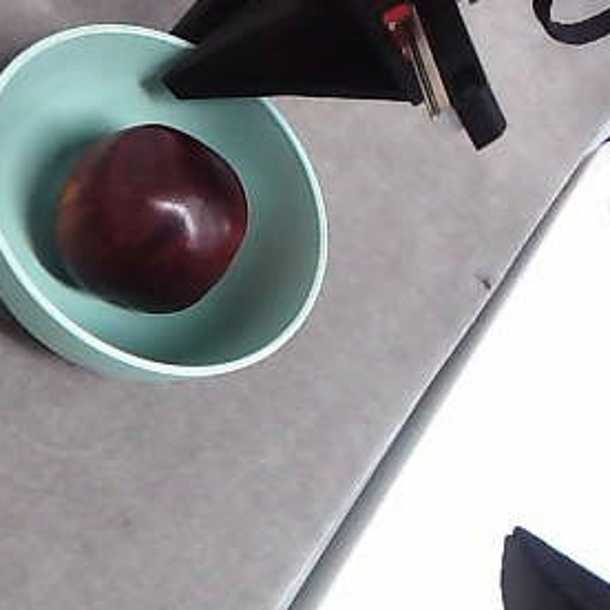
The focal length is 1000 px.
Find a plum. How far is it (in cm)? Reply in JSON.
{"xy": [153, 213], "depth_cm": 30.9}
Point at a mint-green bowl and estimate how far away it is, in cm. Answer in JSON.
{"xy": [85, 85], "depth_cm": 33.9}
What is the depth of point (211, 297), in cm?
35.6
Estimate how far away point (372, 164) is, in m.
0.443
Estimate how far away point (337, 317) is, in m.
0.404
